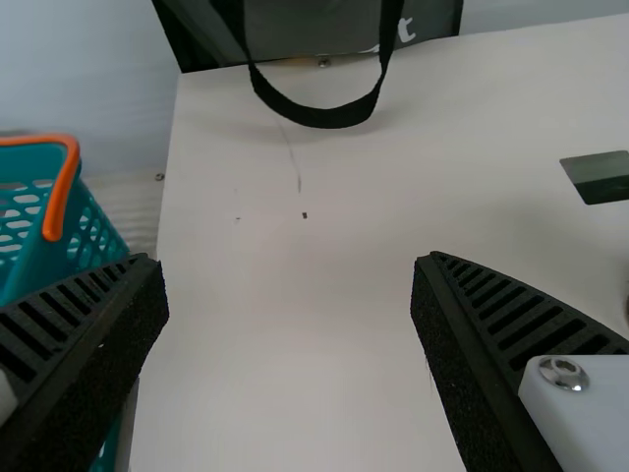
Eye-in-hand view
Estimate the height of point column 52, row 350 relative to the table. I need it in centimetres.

About 20.0 cm.

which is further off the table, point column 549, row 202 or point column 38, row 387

Point column 38, row 387.

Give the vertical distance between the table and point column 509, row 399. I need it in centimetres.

About 19.7 cm.

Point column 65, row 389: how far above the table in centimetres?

About 20.4 cm.

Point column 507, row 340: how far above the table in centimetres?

About 18.9 cm.

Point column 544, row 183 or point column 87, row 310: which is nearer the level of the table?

Point column 544, row 183.

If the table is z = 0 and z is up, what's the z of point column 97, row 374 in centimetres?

About 19.3 cm.

